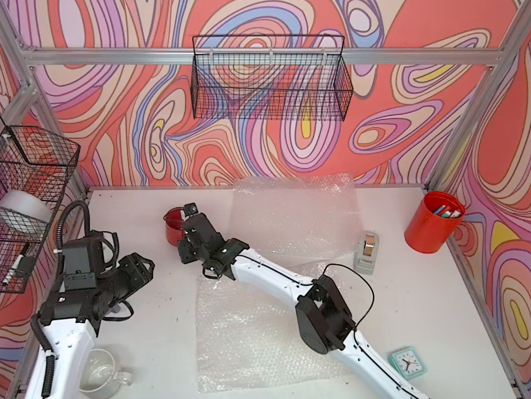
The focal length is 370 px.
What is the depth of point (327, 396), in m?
0.822
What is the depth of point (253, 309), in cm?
94.1
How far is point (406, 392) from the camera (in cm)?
66.2
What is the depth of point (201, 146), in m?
1.154
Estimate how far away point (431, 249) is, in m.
1.072
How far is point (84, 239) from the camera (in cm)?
63.5
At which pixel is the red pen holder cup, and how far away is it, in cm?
(431, 228), 98.8 cm
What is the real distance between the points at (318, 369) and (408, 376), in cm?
19.8
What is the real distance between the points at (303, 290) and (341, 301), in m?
0.079
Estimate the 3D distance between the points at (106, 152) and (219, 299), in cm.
58.7
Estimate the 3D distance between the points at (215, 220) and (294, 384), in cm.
54.0
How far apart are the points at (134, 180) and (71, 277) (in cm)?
69.8
